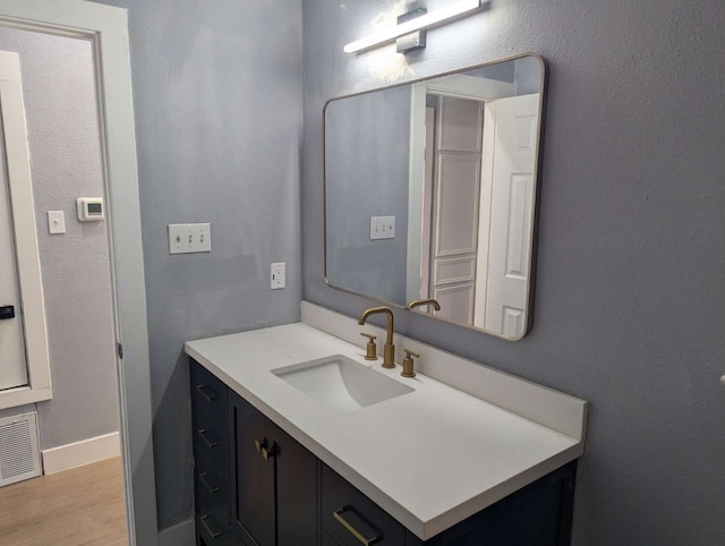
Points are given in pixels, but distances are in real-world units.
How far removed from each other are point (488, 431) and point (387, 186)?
0.91 meters

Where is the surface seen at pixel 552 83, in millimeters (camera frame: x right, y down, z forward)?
(454, -454, 1249)

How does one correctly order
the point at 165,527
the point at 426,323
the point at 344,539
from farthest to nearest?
1. the point at 165,527
2. the point at 426,323
3. the point at 344,539

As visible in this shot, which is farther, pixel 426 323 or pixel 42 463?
pixel 42 463

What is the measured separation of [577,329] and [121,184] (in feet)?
4.93

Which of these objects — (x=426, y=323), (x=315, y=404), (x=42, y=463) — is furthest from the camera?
(x=42, y=463)

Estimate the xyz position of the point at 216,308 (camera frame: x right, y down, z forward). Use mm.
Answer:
(-576, 141, 2066)

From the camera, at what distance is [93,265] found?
8.88ft

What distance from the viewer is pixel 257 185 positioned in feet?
6.86

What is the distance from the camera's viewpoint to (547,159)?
1282mm

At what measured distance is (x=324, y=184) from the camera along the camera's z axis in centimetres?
208

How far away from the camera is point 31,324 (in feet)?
8.40

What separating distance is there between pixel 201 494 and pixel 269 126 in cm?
147

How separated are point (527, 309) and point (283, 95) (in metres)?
1.34

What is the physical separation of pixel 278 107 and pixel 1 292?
1618 mm

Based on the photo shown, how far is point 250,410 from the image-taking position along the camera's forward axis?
1574 mm

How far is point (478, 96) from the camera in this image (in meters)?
1.44

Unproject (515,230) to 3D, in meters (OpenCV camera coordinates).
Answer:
(0.40, -0.11, 1.37)

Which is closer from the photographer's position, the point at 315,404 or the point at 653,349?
the point at 653,349

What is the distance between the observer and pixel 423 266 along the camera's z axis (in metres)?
1.71

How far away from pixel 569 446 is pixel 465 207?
0.69m

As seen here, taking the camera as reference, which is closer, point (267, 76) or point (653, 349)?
point (653, 349)

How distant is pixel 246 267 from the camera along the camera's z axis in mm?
2111
